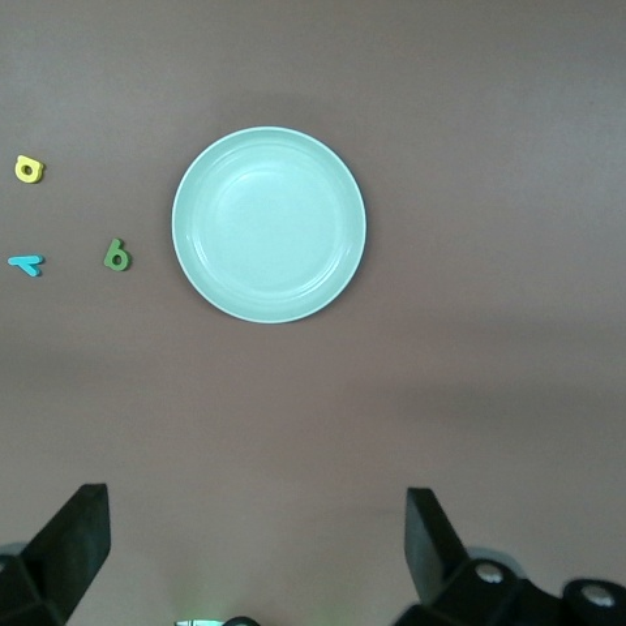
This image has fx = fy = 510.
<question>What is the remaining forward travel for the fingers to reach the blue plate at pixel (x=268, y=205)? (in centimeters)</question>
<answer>Roughly 38.4 cm ahead of the tips.</answer>
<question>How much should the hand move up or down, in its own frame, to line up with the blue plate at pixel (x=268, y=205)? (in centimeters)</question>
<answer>You'd move 13.1 cm up.</answer>
